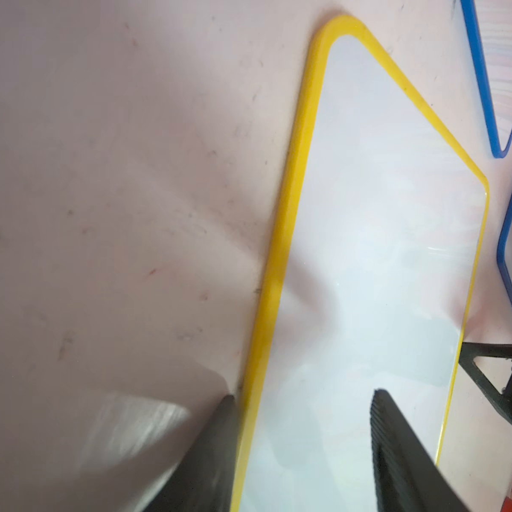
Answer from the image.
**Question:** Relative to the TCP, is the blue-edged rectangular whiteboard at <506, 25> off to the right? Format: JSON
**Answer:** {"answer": true}

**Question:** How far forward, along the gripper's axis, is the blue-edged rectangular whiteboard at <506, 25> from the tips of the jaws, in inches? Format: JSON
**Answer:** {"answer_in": 8.2}

